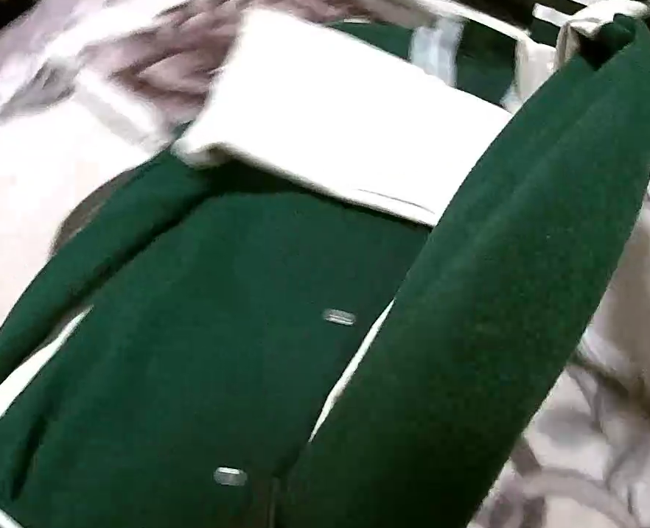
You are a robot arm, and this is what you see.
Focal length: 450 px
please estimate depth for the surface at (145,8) Roughly 59.5 centimeters.
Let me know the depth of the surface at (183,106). Roughly 43.9 centimeters.
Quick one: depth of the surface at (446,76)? Roughly 45.4 centimeters.
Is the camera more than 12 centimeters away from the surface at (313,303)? Yes.
